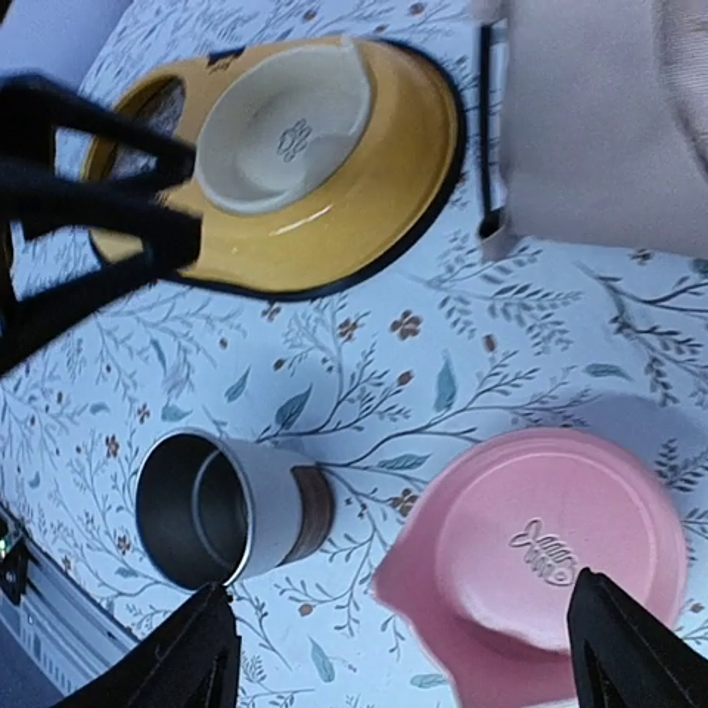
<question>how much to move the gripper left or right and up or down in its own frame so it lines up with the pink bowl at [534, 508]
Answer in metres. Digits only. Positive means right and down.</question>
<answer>(+0.064, +0.075)</answer>
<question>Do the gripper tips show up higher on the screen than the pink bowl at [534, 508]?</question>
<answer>no</answer>
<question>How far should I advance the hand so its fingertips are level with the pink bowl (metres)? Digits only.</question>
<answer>0.108</answer>
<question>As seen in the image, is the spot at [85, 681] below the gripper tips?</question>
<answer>yes</answer>
